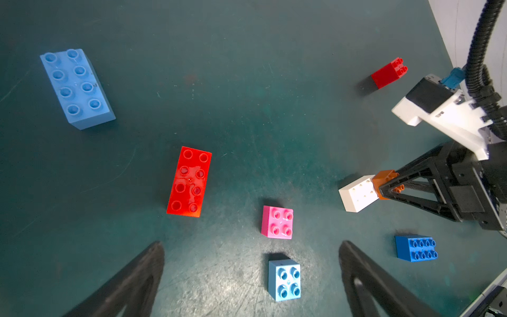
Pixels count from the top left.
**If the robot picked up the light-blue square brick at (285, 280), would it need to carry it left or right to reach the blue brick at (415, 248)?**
right

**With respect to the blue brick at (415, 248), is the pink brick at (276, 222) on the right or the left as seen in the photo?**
left

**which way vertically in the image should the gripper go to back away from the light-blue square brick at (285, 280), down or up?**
up

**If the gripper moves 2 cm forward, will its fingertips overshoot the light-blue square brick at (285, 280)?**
no

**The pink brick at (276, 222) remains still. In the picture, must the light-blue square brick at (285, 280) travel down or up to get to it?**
up

